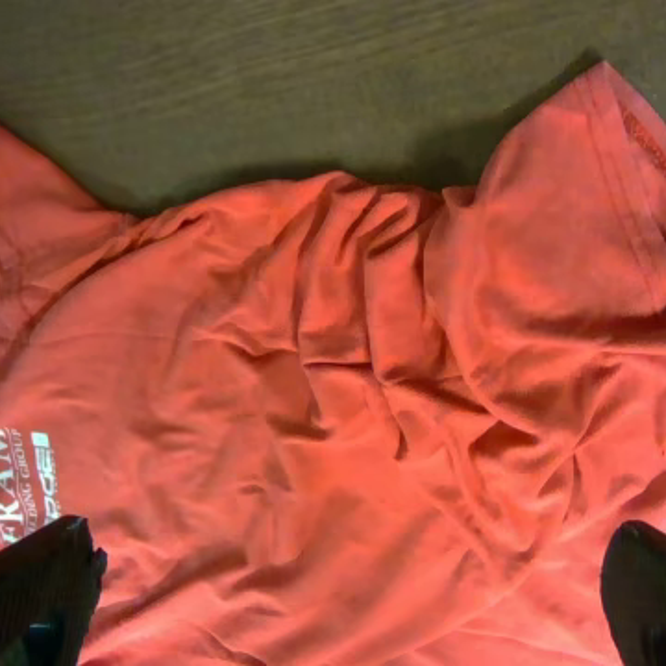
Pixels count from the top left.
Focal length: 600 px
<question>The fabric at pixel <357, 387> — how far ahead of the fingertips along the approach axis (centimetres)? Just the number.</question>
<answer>20.7</answer>
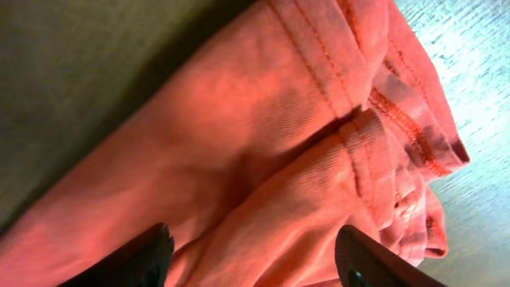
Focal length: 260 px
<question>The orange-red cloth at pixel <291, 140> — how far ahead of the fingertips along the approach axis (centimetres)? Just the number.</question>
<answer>1.4</answer>
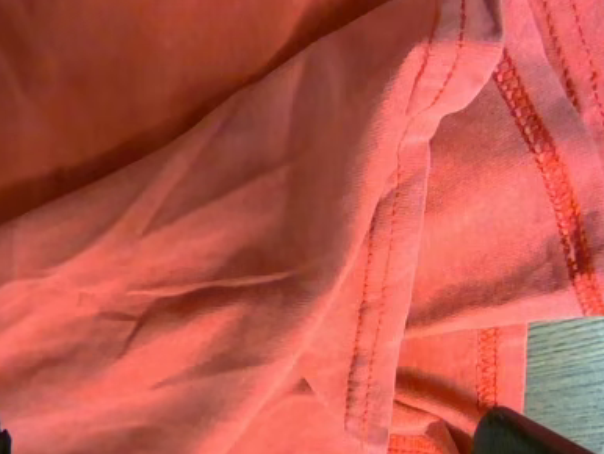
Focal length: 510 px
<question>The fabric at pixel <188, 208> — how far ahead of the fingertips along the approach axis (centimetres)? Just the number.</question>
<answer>9.5</answer>
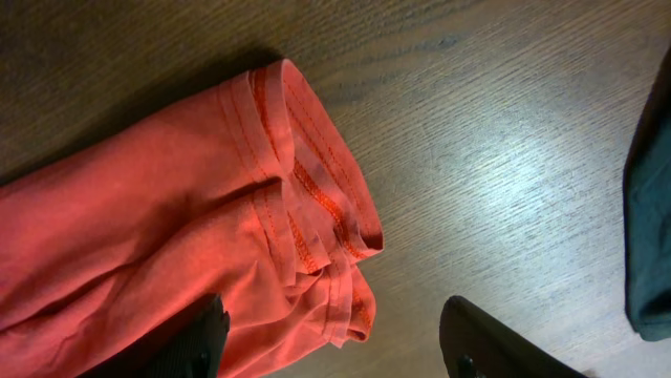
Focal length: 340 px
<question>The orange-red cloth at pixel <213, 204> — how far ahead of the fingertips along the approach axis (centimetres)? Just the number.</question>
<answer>7.3</answer>
